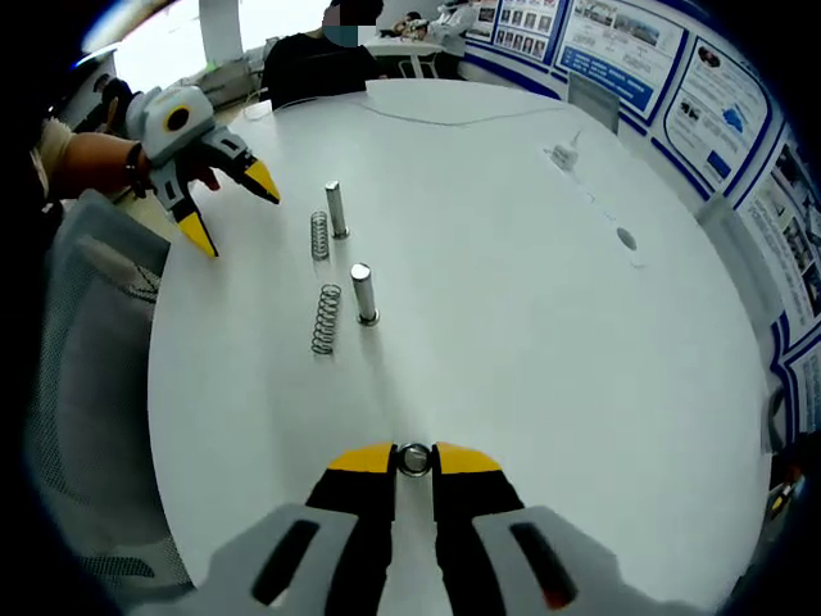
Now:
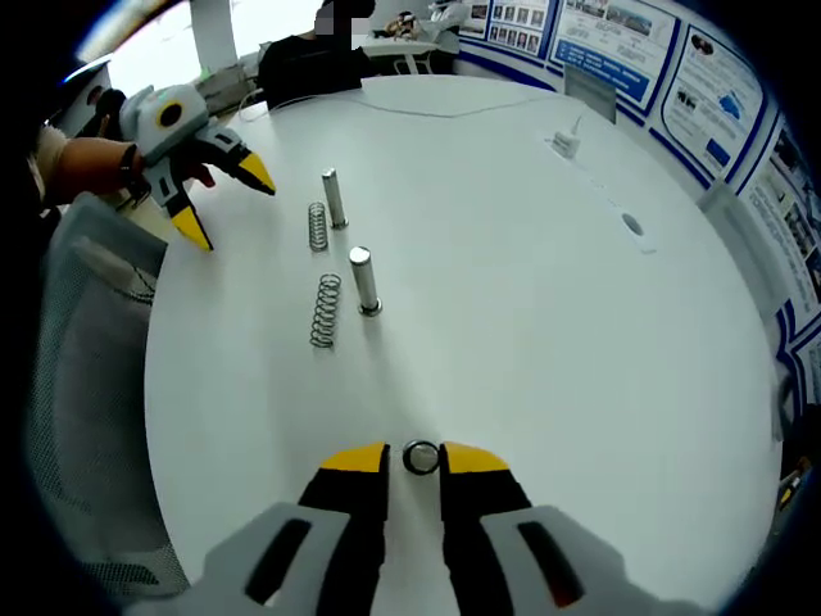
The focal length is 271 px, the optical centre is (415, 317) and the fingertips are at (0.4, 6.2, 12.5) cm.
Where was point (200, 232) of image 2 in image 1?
[206, 238]
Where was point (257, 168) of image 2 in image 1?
[262, 176]
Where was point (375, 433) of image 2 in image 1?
[371, 436]
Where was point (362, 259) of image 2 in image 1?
[362, 276]
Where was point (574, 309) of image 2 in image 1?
[564, 323]
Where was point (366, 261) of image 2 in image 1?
[366, 277]
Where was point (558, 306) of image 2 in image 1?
[549, 319]
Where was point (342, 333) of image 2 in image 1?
[341, 341]
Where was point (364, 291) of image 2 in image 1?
[364, 304]
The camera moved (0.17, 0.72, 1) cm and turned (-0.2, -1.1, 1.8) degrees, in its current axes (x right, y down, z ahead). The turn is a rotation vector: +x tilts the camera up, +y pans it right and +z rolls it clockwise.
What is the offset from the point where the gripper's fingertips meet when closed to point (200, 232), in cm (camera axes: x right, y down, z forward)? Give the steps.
In image 1: (206, 238)
Lens distortion: too large to triangulate
Estimated depth ≈ 15.8 cm
Right of the camera ≈ -17.2 cm
Down from the camera ≈ -6.7 cm
From the fingertips = (right, down, depth) - fingertips = (-17.2, -6.7, 15.8) - (0.4, 6.2, 12.5) = (-17.6, -12.9, 3.3) cm
Between the fingers? no
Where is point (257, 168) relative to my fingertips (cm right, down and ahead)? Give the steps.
In image 1: (262, 176)
Lens distortion: too large to triangulate
Estimated depth ≈ 17.8 cm
Right of the camera ≈ -13.6 cm
Down from the camera ≈ -12.8 cm
From the fingertips = (right, down, depth) - fingertips = (-13.6, -12.8, 17.8) - (0.4, 6.2, 12.5) = (-14.0, -19.0, 5.3) cm
Between the fingers? no
